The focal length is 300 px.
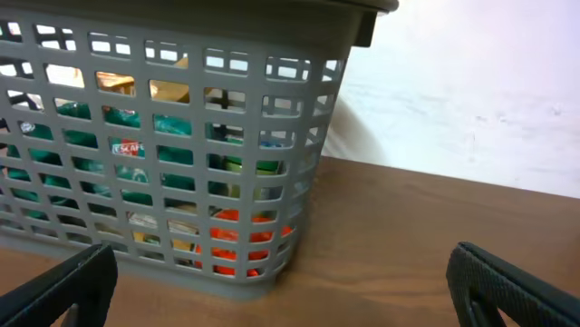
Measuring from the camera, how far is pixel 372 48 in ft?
1.757

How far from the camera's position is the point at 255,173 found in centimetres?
20.7

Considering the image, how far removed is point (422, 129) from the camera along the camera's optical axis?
586mm

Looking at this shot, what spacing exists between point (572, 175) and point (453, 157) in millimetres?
227

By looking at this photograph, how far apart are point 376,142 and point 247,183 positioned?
1.512 ft

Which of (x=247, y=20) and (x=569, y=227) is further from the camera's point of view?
(x=569, y=227)

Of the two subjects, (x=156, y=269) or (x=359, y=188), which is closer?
(x=156, y=269)

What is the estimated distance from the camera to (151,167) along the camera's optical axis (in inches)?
8.49

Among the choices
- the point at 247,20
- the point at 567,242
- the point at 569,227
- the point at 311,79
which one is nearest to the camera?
the point at 247,20

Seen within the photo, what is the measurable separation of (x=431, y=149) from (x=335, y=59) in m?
0.501

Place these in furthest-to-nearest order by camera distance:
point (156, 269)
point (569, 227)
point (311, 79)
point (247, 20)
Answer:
point (569, 227) → point (156, 269) → point (311, 79) → point (247, 20)

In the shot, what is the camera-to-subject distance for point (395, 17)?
509 millimetres

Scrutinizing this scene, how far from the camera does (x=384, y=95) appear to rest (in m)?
0.570

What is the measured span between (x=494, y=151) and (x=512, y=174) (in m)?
0.069

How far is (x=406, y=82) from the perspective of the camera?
55.2cm

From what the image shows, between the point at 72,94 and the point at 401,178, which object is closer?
the point at 72,94

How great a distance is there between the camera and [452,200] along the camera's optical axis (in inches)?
21.00

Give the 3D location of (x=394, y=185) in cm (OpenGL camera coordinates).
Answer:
(20.5, -4.5, -56.0)

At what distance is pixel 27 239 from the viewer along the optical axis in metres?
0.310

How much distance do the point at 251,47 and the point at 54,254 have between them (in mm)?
327

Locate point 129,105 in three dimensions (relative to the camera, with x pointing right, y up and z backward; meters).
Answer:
(-0.104, 0.037, -0.193)

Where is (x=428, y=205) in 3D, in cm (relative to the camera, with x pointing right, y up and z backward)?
(24.5, -7.6, -50.9)

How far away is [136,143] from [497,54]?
0.584 metres
